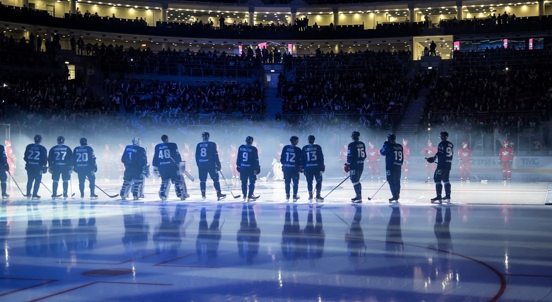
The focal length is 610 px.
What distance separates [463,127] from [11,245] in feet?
82.6

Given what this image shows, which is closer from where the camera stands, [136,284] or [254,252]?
[136,284]

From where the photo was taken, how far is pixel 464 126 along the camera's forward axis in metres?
30.9

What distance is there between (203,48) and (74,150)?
37.7 m

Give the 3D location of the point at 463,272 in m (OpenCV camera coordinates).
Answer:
(2.28, 1.48, 7.43)

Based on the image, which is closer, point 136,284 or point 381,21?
point 136,284

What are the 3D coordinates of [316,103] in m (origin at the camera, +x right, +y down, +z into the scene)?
(2.61, -3.05, 39.51)

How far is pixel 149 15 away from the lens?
56.0m

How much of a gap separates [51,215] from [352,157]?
26.0 feet

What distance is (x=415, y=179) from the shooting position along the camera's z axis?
94.1ft

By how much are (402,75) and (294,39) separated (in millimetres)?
12598

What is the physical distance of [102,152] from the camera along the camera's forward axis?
30636mm

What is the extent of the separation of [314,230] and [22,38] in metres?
33.9

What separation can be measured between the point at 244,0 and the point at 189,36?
24.6ft

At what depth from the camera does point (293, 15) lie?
55.8 m

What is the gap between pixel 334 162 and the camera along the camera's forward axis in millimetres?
32153

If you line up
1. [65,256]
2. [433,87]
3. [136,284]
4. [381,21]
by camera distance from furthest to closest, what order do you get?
[381,21]
[433,87]
[65,256]
[136,284]

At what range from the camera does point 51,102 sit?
104 ft

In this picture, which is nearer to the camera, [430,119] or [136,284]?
[136,284]

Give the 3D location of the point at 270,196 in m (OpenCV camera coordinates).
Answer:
(-0.18, 1.46, 19.73)

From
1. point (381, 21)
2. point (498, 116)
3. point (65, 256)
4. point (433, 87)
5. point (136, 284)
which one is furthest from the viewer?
point (381, 21)

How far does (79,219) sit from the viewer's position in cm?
1334

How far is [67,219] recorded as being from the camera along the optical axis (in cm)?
1323
